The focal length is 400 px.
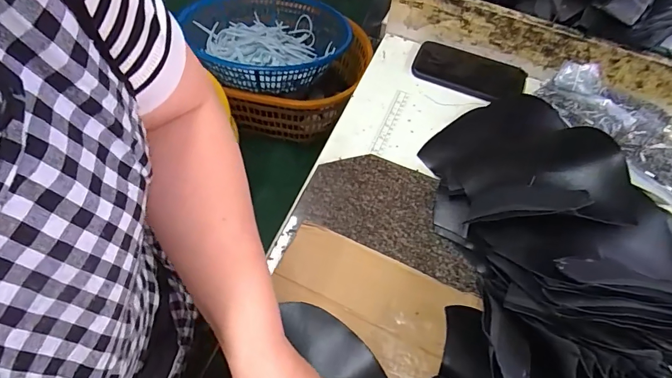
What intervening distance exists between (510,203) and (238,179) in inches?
11.19

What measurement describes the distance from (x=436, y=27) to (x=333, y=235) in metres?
0.41

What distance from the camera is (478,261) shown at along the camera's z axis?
17.99 inches

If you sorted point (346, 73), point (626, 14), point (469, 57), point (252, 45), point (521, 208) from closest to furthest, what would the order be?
point (521, 208)
point (626, 14)
point (469, 57)
point (252, 45)
point (346, 73)

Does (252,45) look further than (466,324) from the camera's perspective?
Yes

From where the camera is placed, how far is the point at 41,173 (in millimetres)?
153

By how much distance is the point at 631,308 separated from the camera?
0.32 metres

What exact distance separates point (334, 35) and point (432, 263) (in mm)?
1190

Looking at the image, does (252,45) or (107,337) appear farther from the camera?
(252,45)

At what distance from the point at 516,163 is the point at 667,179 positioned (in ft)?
0.80

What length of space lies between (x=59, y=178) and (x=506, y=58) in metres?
0.66

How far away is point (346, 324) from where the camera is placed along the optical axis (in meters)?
0.41

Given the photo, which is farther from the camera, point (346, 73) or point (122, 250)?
point (346, 73)

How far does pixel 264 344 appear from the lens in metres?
0.28

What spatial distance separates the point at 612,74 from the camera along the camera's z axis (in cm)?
61.5

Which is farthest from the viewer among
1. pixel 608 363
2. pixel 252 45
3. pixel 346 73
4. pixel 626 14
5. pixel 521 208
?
pixel 346 73

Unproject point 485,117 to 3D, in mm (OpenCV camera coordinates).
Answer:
(221, -105, 594)

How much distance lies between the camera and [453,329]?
0.37 m

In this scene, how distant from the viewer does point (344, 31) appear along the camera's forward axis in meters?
1.43

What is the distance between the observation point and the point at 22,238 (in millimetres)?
155

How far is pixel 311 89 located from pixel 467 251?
51.05 inches

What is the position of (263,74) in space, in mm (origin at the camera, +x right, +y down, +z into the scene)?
(-204, -320, 1130)

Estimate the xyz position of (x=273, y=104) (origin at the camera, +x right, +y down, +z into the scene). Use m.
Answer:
(-0.193, -0.260, 1.240)
